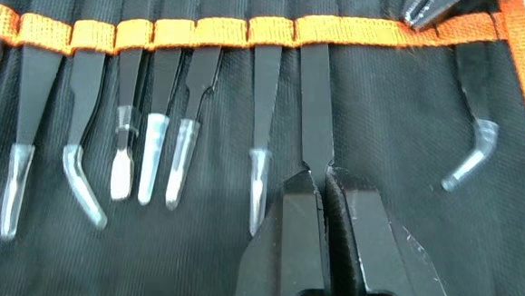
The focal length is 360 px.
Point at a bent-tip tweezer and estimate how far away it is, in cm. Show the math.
Position in the image: (204, 67)
Edges: (165, 193), (210, 47)
Size in the image = √((210 − 165)² + (193 − 47)²) = 153 px
Physical size ≈ 4.9 cm
Depth = focal length × physical size ÷ size in the image = 360 × 4.9 ÷ 153 = 11.5 cm
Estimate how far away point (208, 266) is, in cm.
10.0
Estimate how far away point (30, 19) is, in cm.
11.3
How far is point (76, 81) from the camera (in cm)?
11.5
